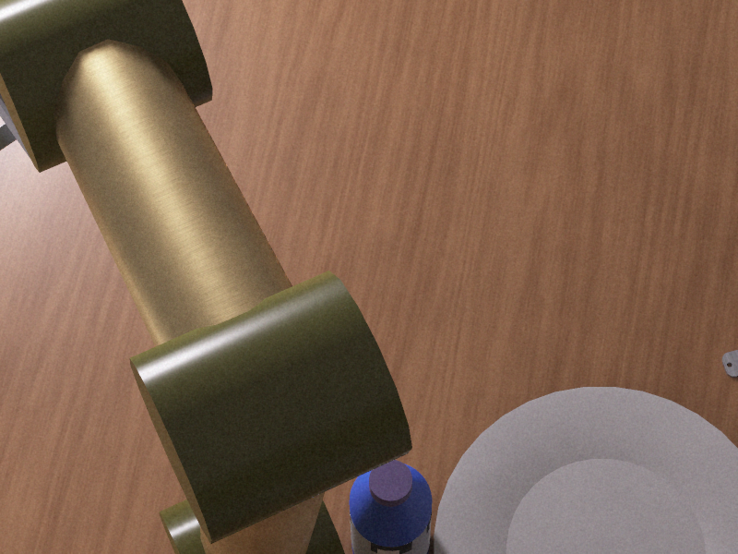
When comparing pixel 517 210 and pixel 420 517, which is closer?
pixel 420 517

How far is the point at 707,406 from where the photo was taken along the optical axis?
161.0 centimetres

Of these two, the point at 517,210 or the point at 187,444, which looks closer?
the point at 187,444

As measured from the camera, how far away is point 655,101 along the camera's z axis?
1.721m

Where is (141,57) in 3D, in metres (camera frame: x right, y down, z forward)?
(-0.112, -0.108, 1.027)

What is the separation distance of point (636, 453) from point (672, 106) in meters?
0.308

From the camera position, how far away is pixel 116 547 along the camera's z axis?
1.568 meters

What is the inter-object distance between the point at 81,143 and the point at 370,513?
1.708ft

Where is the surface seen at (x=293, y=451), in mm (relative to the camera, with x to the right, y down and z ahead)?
(-32, 75, 887)

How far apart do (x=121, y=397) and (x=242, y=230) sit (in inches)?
26.99

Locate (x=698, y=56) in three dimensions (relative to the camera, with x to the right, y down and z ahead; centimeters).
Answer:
(27.6, -18.4, 173.8)

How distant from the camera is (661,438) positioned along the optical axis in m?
1.589

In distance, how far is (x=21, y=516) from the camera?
1.579 meters

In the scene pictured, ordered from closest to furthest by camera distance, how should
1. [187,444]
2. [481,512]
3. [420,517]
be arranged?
[187,444], [420,517], [481,512]

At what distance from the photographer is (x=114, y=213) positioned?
3.207ft

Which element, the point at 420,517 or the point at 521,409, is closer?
the point at 420,517

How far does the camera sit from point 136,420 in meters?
1.610

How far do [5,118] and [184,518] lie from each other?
0.933ft

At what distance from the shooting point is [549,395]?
1599mm

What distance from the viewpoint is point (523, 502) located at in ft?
5.170

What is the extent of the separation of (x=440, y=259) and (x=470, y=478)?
19.0cm

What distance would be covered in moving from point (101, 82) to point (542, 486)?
2.216ft

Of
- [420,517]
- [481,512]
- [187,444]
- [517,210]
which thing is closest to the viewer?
[187,444]
